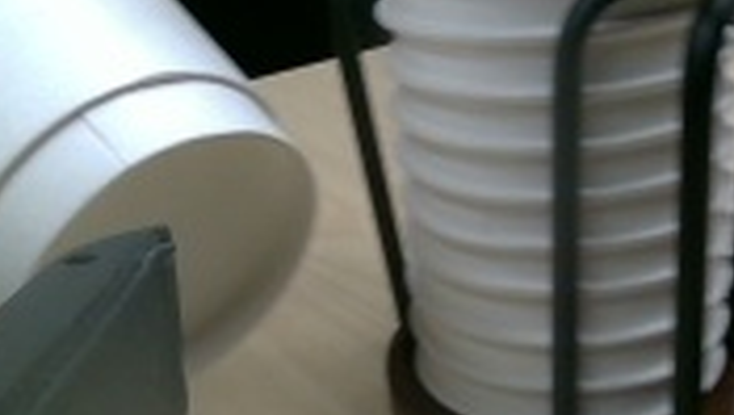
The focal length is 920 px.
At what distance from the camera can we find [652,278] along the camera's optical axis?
205mm

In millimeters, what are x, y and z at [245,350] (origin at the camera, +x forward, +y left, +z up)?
(304, 39, -47)

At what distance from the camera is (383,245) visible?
0.855ft

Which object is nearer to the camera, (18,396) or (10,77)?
(18,396)

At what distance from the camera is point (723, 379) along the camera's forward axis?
237mm

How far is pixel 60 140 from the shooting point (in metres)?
0.145

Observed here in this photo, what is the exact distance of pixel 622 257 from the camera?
0.203 m

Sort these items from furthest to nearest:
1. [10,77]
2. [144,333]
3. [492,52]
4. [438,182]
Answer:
[438,182] > [492,52] > [10,77] > [144,333]

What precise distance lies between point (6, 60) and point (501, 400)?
13.8cm

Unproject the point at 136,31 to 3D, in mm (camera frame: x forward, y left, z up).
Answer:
(159, 38, 30)

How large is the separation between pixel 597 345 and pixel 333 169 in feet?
0.794

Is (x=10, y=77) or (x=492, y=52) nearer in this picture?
(x=10, y=77)

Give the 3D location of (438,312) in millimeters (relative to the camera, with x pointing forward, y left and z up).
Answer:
(232, -19, -27)

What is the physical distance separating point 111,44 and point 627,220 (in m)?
0.114

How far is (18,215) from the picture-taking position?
5.69 inches

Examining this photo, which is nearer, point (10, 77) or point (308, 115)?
point (10, 77)

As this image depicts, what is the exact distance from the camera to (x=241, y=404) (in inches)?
10.92

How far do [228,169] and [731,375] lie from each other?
156mm

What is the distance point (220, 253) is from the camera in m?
0.172

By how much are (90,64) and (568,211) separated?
0.321 ft

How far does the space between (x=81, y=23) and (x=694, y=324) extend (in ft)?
0.401

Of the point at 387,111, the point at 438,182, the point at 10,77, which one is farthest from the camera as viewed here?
the point at 387,111

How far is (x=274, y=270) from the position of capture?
0.187 m
